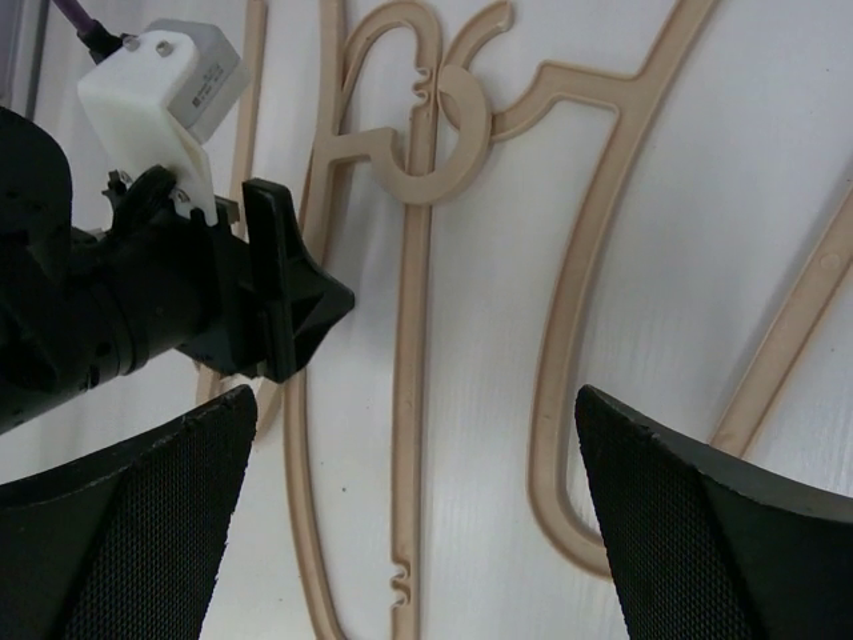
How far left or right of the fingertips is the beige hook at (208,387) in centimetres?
16.5 to the left
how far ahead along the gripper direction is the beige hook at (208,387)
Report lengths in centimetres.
14.3
